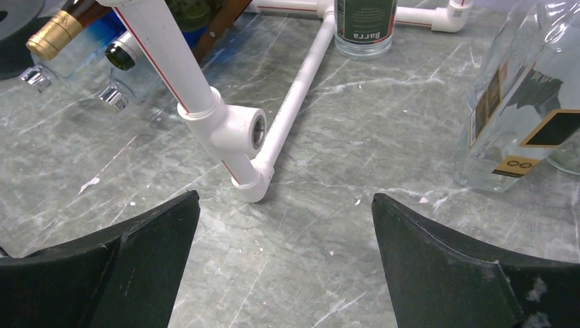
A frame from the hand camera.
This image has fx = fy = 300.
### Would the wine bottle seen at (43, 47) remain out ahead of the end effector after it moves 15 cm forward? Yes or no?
yes

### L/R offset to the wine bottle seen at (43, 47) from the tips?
left 30.7 cm

